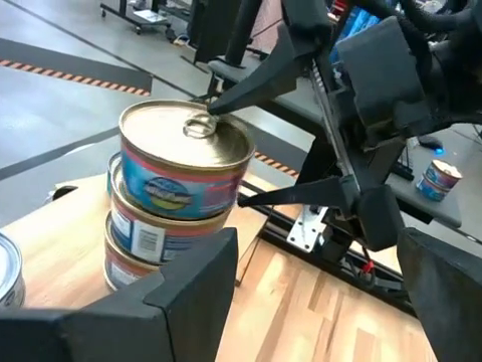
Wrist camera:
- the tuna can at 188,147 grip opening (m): 0.074
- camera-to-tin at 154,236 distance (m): 0.204
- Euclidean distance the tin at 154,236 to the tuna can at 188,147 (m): 0.061
